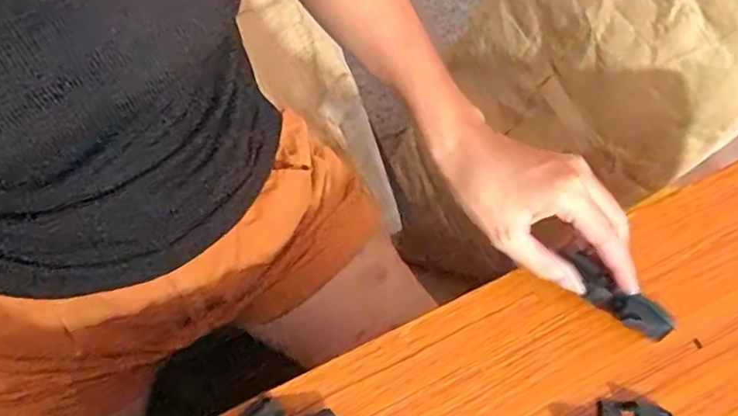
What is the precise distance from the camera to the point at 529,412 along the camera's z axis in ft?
1.205

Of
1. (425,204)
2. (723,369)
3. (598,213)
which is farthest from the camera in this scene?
(425,204)

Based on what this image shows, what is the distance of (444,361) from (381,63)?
0.619ft

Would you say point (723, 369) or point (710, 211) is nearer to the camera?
point (723, 369)

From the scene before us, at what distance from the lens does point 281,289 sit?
0.530 meters

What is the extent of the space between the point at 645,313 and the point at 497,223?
10.4 cm

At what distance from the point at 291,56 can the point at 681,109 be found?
0.440m

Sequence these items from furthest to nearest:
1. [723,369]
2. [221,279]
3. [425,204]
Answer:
[425,204] → [221,279] → [723,369]

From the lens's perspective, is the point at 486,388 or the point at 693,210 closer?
the point at 486,388

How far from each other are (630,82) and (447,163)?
1.306 ft

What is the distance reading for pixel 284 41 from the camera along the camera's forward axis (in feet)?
2.558

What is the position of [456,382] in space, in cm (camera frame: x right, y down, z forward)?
(5.2, 10.4, 36.8)

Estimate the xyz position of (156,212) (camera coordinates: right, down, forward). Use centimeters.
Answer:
(-15.6, 0.3, 44.5)

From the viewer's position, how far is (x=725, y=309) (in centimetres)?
42.0

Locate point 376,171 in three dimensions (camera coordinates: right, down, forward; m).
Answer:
(0.008, -0.042, 0.733)

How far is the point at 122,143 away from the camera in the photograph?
378mm

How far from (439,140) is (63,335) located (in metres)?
0.324

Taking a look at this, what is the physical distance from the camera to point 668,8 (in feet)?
2.068

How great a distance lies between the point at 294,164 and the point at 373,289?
0.431ft

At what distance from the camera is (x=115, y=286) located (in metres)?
0.457

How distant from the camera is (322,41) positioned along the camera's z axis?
0.793 meters

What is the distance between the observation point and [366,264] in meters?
0.568

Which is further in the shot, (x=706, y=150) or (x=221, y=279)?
(x=706, y=150)
